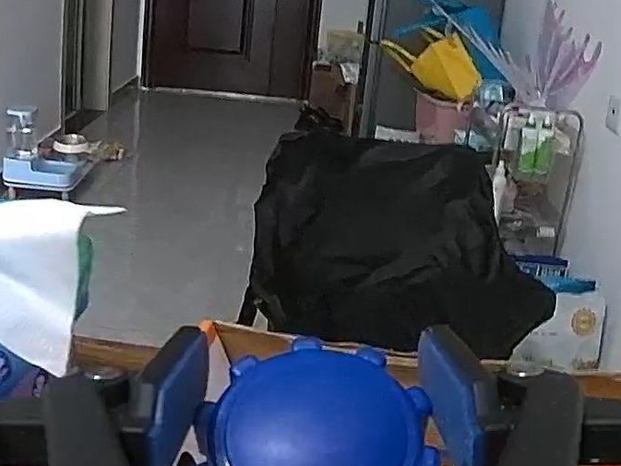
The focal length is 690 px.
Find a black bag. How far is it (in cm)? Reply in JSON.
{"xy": [374, 239], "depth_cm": 141.9}
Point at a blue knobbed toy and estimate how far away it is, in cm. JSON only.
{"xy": [312, 438], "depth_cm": 12.3}
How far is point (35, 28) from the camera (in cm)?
279.2
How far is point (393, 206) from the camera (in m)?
1.425
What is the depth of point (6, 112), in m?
2.603
